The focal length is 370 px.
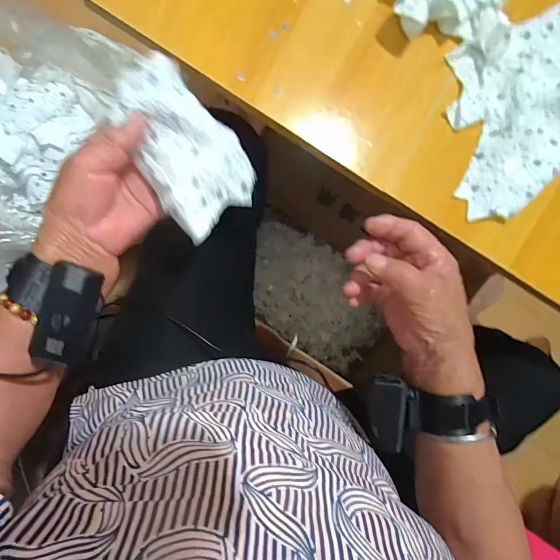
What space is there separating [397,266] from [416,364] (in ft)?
0.293

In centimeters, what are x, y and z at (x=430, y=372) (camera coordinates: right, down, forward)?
(12.7, 8.3, 32.6)

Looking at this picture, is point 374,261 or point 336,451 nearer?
point 336,451

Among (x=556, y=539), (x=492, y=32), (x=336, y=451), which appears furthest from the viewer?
(x=556, y=539)

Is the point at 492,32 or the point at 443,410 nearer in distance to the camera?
the point at 443,410

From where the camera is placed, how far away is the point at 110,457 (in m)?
0.192

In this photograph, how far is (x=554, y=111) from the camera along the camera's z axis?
1.218 ft

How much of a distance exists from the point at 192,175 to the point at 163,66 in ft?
0.246

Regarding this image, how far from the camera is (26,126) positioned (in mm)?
497

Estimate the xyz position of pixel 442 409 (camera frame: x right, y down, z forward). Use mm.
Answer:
(137, 115, 323)

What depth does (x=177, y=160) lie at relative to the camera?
0.948ft

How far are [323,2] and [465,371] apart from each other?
0.329 metres

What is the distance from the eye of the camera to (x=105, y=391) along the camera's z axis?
345 millimetres

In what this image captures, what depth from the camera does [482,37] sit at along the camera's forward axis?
1.170ft

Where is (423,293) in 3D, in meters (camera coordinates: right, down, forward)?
(0.111, 0.015, 0.309)

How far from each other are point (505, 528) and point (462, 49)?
0.399 m

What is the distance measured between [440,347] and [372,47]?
0.258m

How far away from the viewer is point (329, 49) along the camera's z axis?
344mm

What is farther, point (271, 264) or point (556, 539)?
point (556, 539)

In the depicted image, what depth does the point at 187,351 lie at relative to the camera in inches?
14.73

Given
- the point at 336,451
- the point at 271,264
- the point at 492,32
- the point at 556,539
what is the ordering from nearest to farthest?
the point at 336,451 → the point at 492,32 → the point at 271,264 → the point at 556,539

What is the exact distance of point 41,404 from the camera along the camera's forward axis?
0.261 metres

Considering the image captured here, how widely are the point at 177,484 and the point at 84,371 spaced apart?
0.277m
